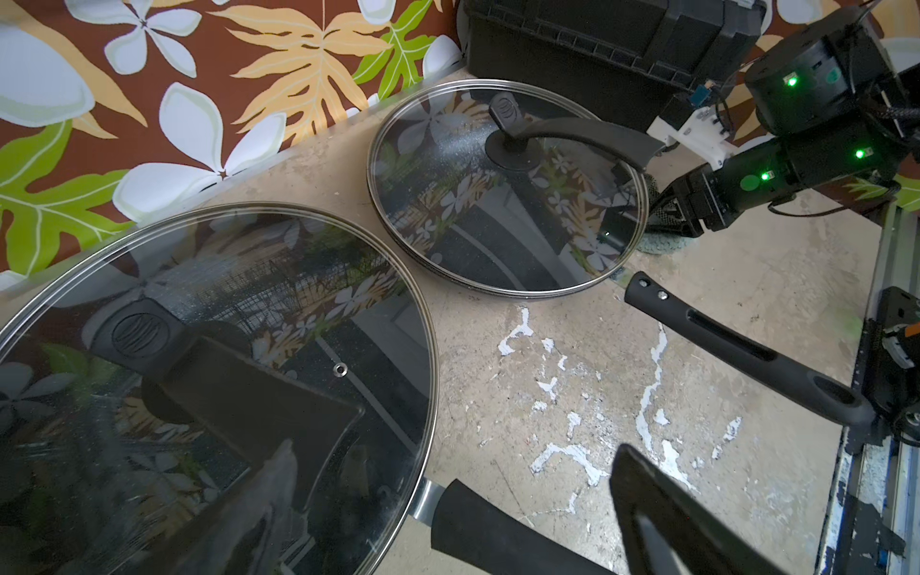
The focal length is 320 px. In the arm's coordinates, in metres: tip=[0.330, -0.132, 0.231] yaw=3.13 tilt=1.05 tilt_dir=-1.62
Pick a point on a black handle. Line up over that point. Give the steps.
Black handle: pixel (790, 378)
Going straight down, the gripper lands at: (442, 488)
Gap right in the image ≈ 0.251 m
Gap up in the image ≈ 0.063 m
Image right, in the arm's axes = (cos(yaw), sin(yaw)) = (cos(3.13), sin(3.13)) = (-1.000, 0.012)
Image up, in the arm's axes = (-sin(yaw), cos(yaw)) = (-0.012, -1.000)
Move = gap right × image right + gap up × image up = 0.251 × (-1.000, 0.012) + 0.063 × (-0.012, -1.000) = (-0.252, -0.060) m
New position = tip + move = (0.330, -0.132) + (-0.252, -0.060) = (0.078, -0.192) m
Distance to move = √((-0.252)² + (-0.060)²) = 0.259 m
Lined up to begin with (within 0.02 m)? 0.259 ≥ 0.02, so no
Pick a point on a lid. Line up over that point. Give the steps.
Lid: pixel (534, 232)
Going straight down, the gripper lands at: (442, 488)
Gap right in the image ≈ 0.083 m
Gap up in the image ≈ 0.194 m
Image right, in the arm's axes = (cos(yaw), sin(yaw)) = (cos(3.13), sin(3.13)) = (-1.000, 0.012)
Image up, in the arm's axes = (-sin(yaw), cos(yaw)) = (-0.012, -1.000)
Move = gap right × image right + gap up × image up = 0.083 × (-1.000, 0.012) + 0.194 × (-0.012, -1.000) = (-0.085, -0.193) m
New position = tip + move = (0.330, -0.132) + (-0.085, -0.193) = (0.245, -0.325) m
Distance to move = √((-0.085)² + (-0.193)²) = 0.211 m
Lined up to begin with (within 0.02 m)? 0.211 ≥ 0.02, so no
